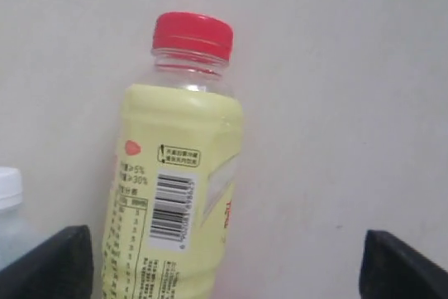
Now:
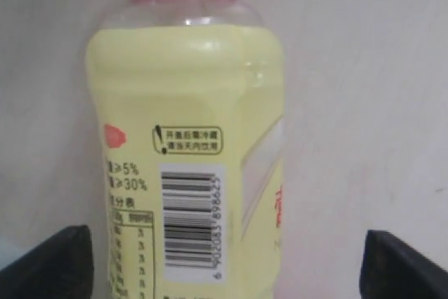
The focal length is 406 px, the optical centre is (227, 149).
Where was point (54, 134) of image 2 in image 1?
[79, 147]
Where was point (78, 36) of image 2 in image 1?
[112, 84]
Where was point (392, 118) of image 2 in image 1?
[314, 172]
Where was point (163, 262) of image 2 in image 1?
[148, 233]
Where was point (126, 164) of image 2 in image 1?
[137, 166]
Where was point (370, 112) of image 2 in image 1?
[300, 166]
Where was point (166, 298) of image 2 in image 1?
[146, 259]
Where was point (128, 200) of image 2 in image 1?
[133, 190]
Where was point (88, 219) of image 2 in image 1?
[89, 212]
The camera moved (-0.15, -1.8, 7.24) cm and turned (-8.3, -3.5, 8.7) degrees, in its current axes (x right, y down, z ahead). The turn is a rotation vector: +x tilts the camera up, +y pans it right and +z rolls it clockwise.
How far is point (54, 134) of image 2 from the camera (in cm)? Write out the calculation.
Same point in image 1: (79, 147)
Lens distortion: small
Corrected for the turn = (79, 147) rotated by (8.3, 3.5, -8.7) degrees = (102, 109)
Parallax in x = 102 − 54 = 48 px
Pixels from centre = 102 − 227 = -125 px
Depth = (focal length × move right − pixels from centre × move ahead) / parallax = (406 × (-0.15) − (-125) × 7.24) / 48 = (-60.9 − (-905)) / 48 = 844.1 / 48 = 17.6 cm
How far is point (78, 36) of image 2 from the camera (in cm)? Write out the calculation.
Same point in image 1: (112, 84)
Lens distortion: small
Corrected for the turn = (112, 84) rotated by (8.3, 3.5, -8.7) degrees = (122, 40)
Parallax in x = 122 − 78 = 44 px
Pixels from centre = 122 − 227 = -105 px
Depth = (focal length × move right − pixels from centre × move ahead) / parallax = (406 × (-0.15) − (-105) × 7.24) / 44 = (-60.9 − (-760.2)) / 44 = 699.3 / 44 = 15.9 cm
